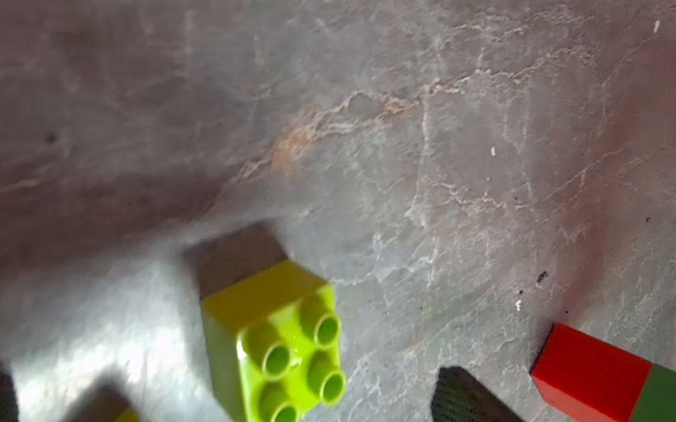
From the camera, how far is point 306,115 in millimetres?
131

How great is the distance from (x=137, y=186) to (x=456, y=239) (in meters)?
0.139

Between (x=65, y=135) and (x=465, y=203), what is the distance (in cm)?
15.8

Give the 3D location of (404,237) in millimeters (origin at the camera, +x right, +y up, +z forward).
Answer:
(22, -8, 176)

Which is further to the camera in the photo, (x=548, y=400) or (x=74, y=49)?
(x=548, y=400)

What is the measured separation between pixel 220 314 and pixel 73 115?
59 mm

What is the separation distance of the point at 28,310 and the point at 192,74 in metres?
0.064

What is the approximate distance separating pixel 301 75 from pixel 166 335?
7.8cm

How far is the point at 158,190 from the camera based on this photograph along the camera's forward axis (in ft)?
0.336

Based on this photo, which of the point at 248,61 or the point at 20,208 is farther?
the point at 248,61

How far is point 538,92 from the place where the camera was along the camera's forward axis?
22.2 cm

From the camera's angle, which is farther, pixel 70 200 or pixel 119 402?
pixel 119 402

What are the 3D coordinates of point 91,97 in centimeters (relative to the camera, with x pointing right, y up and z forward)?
(-5.5, 2.3, 8.6)

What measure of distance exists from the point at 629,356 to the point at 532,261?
0.194 feet

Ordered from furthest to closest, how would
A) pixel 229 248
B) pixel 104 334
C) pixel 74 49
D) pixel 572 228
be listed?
pixel 572 228 → pixel 229 248 → pixel 104 334 → pixel 74 49

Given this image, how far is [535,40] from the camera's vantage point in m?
0.211

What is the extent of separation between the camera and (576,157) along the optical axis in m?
0.261

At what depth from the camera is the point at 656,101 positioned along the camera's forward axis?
0.323 metres

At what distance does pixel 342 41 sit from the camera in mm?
134

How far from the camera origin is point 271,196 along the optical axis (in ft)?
0.420

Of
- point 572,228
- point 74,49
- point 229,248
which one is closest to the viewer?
point 74,49

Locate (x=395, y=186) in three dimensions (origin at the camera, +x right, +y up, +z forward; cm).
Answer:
(1.8, 0.9, 16.6)

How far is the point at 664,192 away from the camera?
36.3 centimetres
